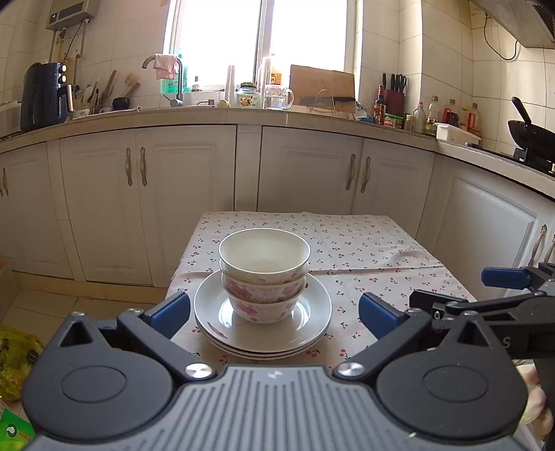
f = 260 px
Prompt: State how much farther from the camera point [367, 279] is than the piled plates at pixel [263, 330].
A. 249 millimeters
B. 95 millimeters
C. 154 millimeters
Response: C

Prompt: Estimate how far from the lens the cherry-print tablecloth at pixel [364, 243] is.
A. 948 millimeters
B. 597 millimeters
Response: B

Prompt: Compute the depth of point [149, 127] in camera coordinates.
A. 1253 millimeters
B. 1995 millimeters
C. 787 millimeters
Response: C

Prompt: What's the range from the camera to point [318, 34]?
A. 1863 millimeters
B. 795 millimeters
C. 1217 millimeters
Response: C

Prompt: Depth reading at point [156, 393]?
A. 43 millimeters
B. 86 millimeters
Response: A

